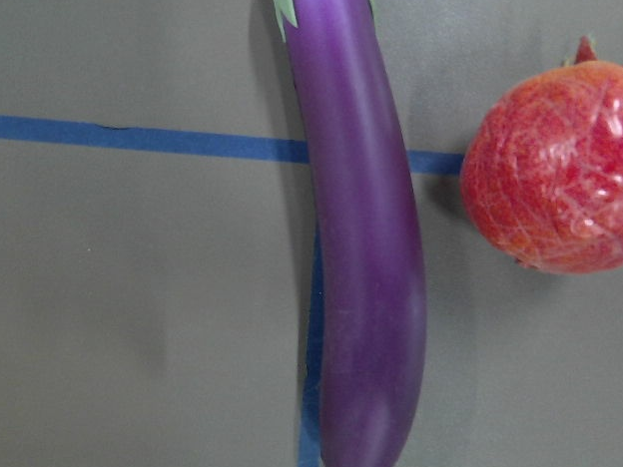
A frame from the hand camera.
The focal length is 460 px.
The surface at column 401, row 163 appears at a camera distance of 18 centimeters.
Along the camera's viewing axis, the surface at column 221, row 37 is 21 centimeters out.
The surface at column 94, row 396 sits 20 centimeters from the camera.
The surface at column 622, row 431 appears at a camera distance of 22 centimeters.
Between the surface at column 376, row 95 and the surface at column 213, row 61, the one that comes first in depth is the surface at column 376, row 95.
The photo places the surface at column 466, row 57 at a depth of 21 centimeters.
